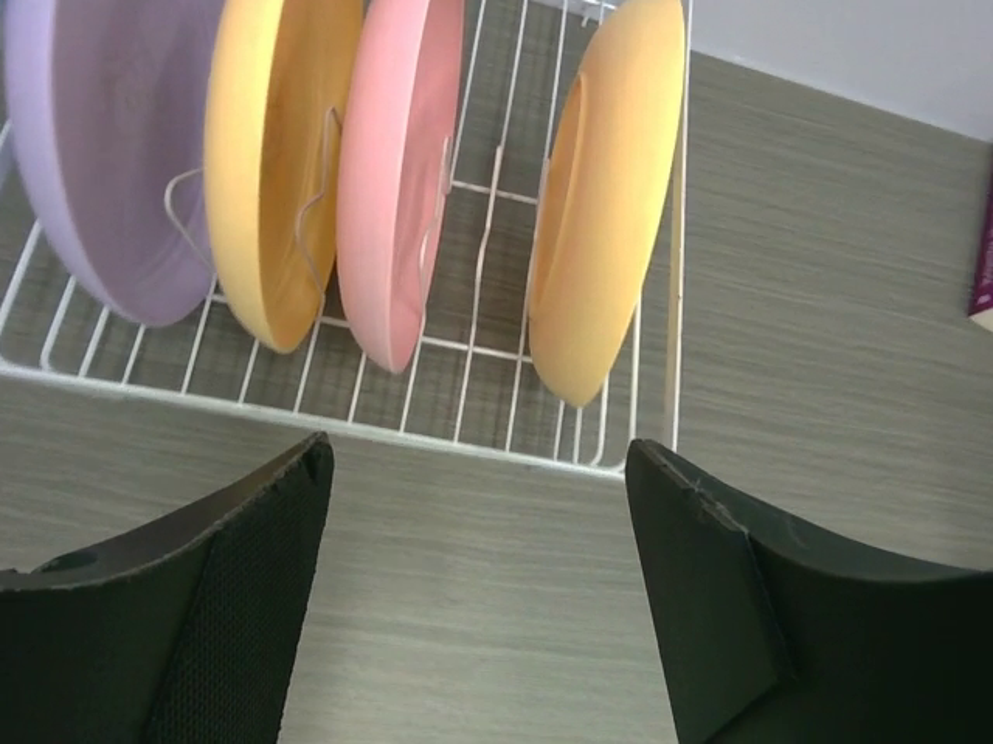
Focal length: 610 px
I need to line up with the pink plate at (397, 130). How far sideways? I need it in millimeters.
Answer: Something like 29 millimeters left.
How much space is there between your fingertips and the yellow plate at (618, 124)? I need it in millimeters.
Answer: About 135 millimeters straight-line.
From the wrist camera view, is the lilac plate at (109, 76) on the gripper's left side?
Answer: Yep
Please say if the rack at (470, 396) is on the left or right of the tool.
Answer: Confirmed: left.
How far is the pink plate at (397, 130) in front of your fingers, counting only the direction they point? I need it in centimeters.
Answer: Roughly 10.8 centimeters ahead of the tips.
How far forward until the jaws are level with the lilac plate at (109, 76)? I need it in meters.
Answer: Still 0.167 meters.
